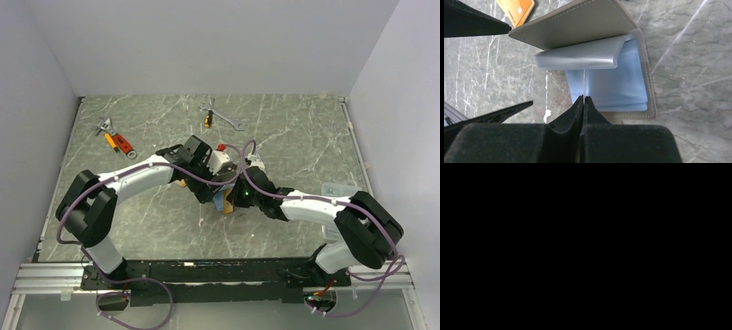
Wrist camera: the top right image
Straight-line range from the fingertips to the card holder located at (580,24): 2.8 in.
